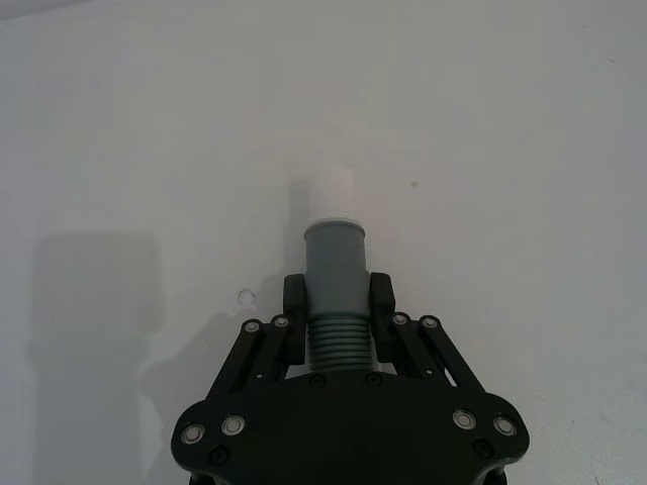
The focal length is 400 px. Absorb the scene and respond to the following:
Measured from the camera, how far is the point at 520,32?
0.737ft

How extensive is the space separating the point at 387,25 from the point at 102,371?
0.776 feet

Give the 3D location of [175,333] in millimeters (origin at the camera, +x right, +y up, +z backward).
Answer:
(-67, -41, -180)

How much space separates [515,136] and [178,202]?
174mm

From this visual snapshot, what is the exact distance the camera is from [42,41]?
0.240 meters

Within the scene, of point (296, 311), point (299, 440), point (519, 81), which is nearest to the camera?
point (299, 440)

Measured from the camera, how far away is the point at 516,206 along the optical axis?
7.47 inches

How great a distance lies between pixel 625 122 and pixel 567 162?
0.046 m

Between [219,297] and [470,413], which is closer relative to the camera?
[470,413]

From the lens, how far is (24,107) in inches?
8.81

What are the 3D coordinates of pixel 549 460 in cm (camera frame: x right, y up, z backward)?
(8.8, -8.4, -15.2)

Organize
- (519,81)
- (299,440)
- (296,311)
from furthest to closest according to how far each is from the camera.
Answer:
(519,81)
(296,311)
(299,440)

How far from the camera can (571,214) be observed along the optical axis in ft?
0.620

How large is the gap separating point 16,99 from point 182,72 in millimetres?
95

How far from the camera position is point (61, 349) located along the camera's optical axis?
0.175m

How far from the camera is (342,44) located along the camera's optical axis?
231mm

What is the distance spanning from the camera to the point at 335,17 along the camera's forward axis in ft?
0.779

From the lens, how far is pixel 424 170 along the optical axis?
0.648 feet

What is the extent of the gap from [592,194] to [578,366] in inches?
3.31

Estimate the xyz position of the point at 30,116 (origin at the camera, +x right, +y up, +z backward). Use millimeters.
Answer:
(-164, 72, -222)

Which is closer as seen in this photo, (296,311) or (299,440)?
(299,440)

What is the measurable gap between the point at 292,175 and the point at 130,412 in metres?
0.132

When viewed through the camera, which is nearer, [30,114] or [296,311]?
[296,311]
